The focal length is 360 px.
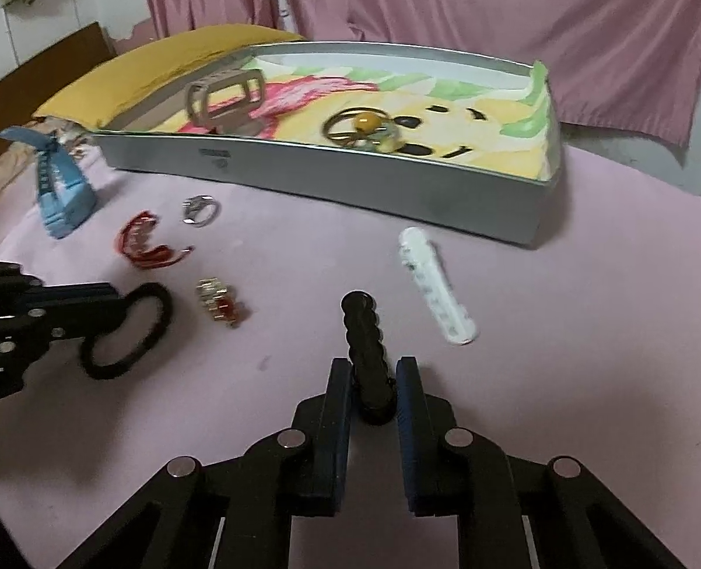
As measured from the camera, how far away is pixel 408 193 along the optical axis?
16.2 centimetres

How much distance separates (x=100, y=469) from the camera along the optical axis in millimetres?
108

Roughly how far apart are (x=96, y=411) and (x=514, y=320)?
0.19m

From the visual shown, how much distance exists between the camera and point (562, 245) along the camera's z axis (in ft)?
0.53

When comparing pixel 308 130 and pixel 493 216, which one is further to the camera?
pixel 308 130

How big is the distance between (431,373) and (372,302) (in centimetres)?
3.8

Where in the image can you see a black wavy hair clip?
[363, 334]

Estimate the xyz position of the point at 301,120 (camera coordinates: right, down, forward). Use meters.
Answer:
(-0.039, -0.128, 0.258)

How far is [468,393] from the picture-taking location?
12.1cm

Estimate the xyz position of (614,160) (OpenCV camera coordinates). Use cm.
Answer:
(98.4, -46.5, 101.2)

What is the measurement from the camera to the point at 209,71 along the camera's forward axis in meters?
0.34

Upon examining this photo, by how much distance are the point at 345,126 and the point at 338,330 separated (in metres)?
0.17

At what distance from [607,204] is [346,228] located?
16.4cm

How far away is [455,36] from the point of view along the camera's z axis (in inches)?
38.70

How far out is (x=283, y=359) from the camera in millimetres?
137

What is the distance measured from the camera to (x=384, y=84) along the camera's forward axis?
304mm

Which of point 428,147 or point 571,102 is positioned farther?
point 571,102

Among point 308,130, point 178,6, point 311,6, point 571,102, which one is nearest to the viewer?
point 308,130
